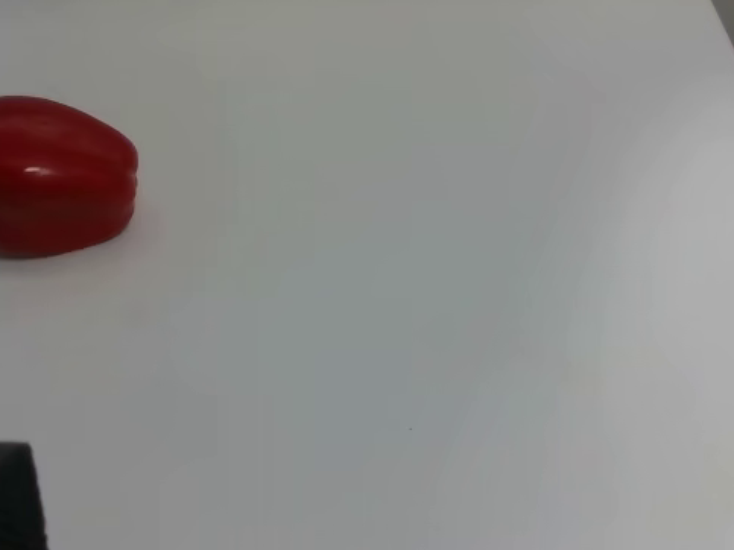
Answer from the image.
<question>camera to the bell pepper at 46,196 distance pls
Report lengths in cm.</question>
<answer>46.4</answer>
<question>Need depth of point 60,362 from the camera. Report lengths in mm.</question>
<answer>459</answer>
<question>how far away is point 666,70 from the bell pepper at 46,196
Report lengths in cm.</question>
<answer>39.0</answer>
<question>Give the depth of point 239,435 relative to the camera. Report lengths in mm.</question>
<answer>430</answer>
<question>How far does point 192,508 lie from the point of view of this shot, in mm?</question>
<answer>406</answer>
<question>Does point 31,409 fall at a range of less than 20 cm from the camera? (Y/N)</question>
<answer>N</answer>
